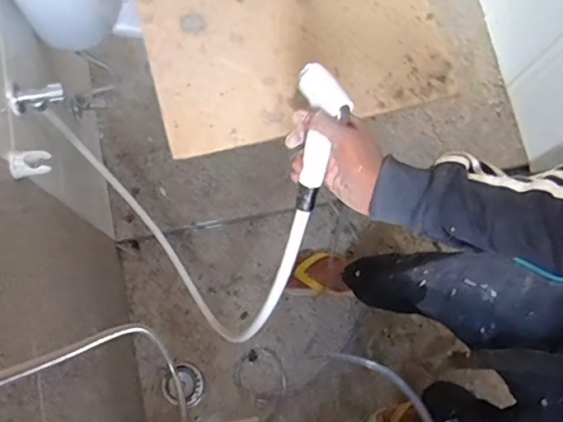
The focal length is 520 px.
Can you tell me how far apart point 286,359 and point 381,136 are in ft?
1.943

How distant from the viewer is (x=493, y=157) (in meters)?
1.341

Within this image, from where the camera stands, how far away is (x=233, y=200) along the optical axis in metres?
1.254

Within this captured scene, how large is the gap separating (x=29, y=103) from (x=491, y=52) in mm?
1161

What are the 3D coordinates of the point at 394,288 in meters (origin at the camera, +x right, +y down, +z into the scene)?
(0.184, 0.128, 0.858)

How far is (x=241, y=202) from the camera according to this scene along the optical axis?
4.122 ft

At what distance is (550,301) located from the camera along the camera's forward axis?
609mm

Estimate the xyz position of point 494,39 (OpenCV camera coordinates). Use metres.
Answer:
(0.556, -0.448, 1.405)

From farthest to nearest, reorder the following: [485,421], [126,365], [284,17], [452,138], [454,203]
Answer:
1. [452,138]
2. [126,365]
3. [284,17]
4. [485,421]
5. [454,203]

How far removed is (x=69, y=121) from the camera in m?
1.126

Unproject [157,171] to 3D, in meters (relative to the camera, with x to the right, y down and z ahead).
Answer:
(-0.301, -0.094, 1.249)

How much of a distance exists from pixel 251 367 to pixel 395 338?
34.5cm

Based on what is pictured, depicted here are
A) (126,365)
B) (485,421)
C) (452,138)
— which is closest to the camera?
(485,421)

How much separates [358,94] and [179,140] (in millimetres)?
290

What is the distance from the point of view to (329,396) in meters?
1.197

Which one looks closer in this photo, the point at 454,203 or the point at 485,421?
the point at 454,203

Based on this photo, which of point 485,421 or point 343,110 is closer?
point 343,110

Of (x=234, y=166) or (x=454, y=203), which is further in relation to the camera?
(x=234, y=166)

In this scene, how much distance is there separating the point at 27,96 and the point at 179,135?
0.702ft

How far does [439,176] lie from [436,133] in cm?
91.3

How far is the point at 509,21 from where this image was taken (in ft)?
4.449

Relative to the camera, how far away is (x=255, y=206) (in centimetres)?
126.0

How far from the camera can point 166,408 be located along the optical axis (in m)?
1.175
